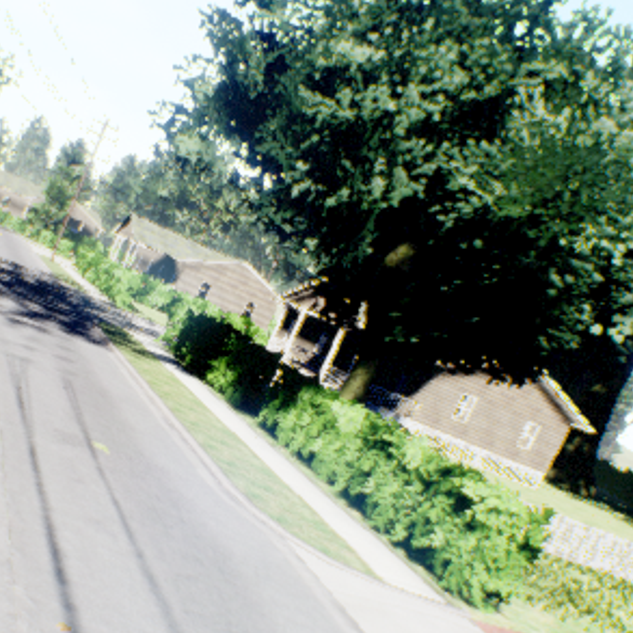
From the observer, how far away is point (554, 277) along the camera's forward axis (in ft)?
44.9

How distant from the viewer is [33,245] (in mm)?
67133

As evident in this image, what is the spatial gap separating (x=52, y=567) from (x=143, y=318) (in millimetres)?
34928

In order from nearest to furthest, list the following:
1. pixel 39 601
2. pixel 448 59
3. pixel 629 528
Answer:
pixel 39 601, pixel 448 59, pixel 629 528

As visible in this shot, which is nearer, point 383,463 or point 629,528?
point 383,463

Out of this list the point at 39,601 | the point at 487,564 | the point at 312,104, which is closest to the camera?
the point at 39,601

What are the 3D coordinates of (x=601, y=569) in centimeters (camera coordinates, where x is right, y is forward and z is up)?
(896, 2386, -827)

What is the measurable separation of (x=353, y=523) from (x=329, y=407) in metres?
4.21

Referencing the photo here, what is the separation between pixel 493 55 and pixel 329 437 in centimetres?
910

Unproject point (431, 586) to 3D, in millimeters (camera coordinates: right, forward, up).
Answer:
(1932, 12382, -4777)

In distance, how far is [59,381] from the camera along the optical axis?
1497 centimetres

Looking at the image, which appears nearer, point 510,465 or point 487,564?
point 487,564

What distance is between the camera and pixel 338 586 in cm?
1027

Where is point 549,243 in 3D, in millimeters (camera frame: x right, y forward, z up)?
(4018, 13545, 1246)

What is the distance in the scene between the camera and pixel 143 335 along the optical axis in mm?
30763

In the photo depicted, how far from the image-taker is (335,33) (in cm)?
1838

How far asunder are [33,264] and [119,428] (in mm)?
34815

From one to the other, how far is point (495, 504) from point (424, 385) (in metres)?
26.8

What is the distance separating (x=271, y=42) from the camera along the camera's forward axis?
20.6 meters

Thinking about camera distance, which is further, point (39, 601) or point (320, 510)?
point (320, 510)

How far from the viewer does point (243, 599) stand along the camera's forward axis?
819 cm

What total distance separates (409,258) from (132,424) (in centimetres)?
796

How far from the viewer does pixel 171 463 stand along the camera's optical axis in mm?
12730
